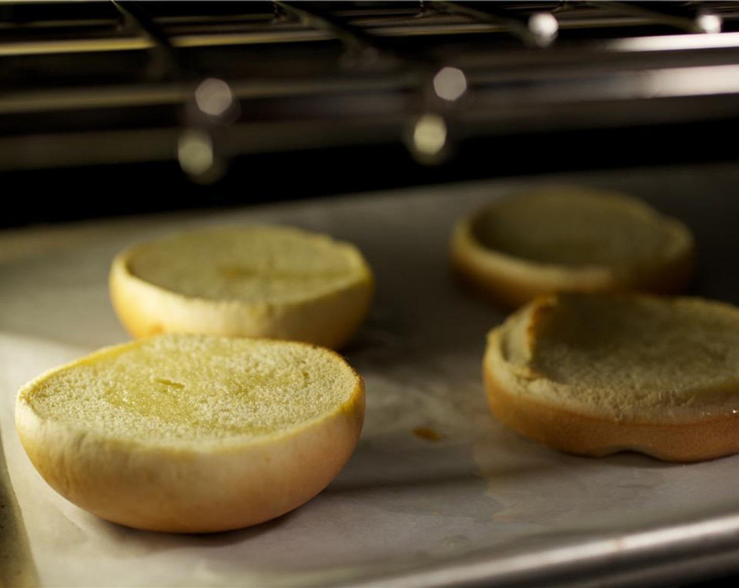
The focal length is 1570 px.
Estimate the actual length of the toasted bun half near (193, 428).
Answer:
About 9.9 centimetres
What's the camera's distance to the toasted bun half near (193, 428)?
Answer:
About 45.5 centimetres
